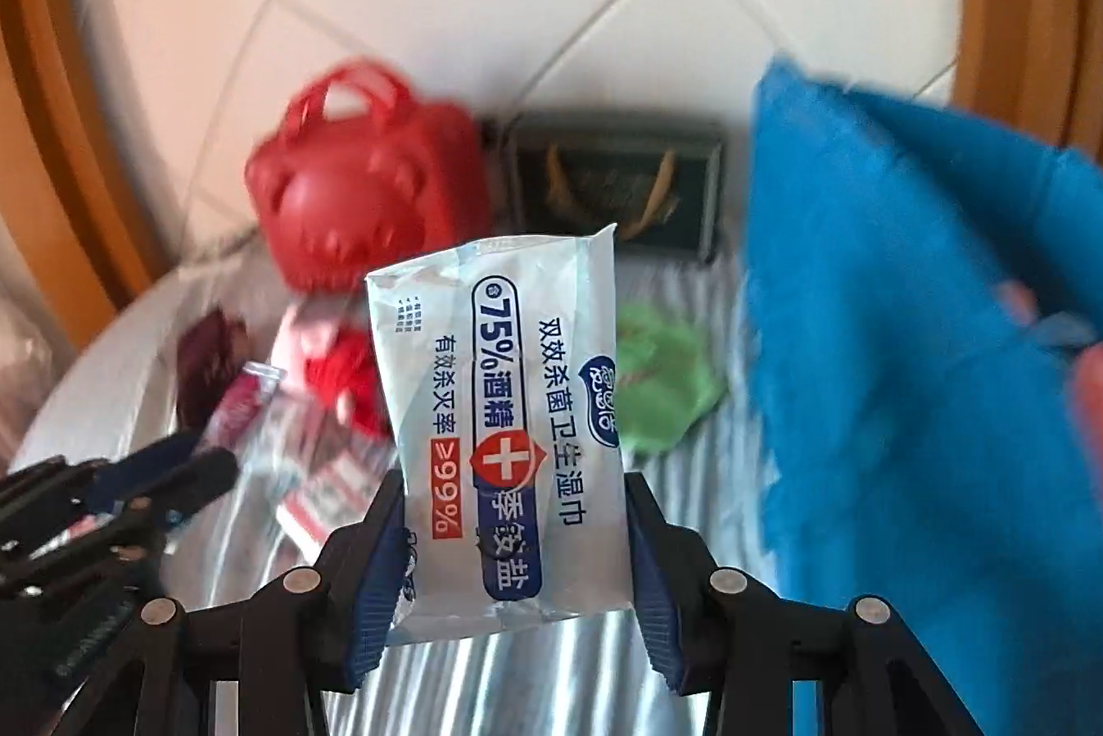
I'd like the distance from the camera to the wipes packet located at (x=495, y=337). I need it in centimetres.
About 12.0 centimetres.

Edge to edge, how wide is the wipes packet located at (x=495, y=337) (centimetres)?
About 4.9 centimetres.

